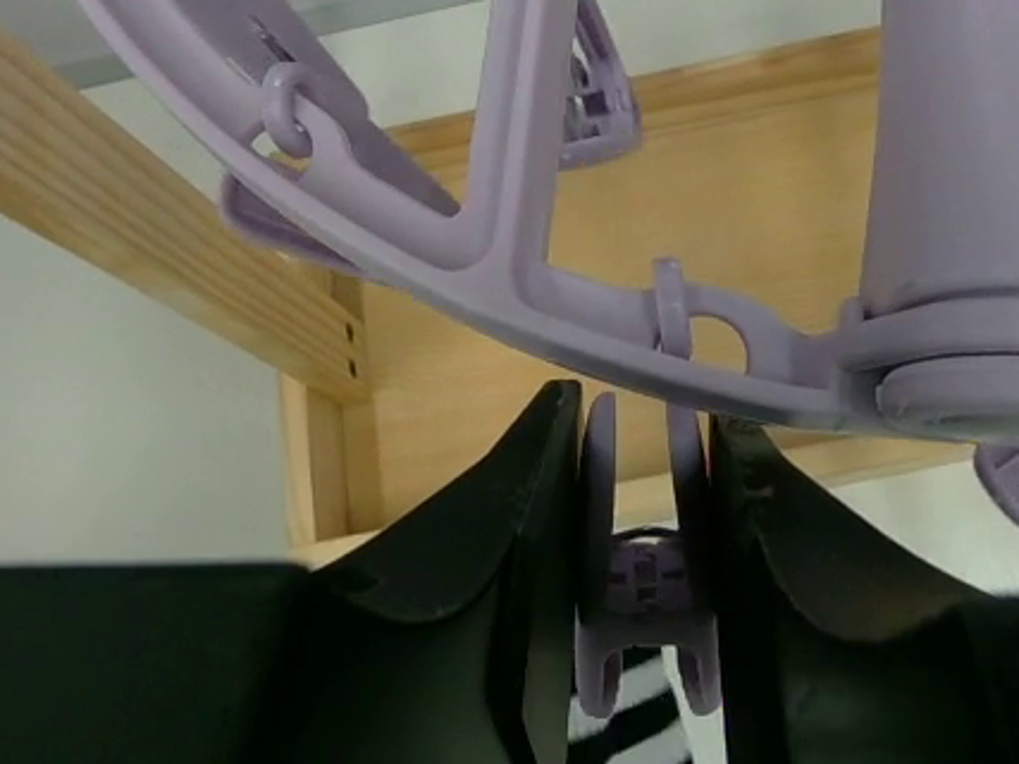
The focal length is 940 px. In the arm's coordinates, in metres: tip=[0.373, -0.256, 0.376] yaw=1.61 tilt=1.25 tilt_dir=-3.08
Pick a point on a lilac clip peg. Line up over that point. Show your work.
Lilac clip peg: at (647, 552)
Where the gripper would land: (640, 407)
Error right in the picture ~ 0.003 m
Error up in the picture ~ -0.025 m
Picture right, in the arm's axes = (cos(yaw), sin(yaw)) = (cos(1.61), sin(1.61)) = (-0.039, 0.999)
Picture up, in the arm's axes = (-sin(yaw), cos(yaw)) = (-0.999, -0.039)
Move = error right * picture right + error up * picture up = 0.003 * (-0.039, 0.999) + (-0.025) * (-0.999, -0.039) = (0.025, 0.004) m
Target = tip + move = (0.373, -0.256) + (0.025, 0.004) = (0.398, -0.252) m
Distance to move = sqrt(0.025**2 + 0.004**2) = 0.025 m
Lined up already (within 0.02 m)? 0.025 >= 0.02, so no
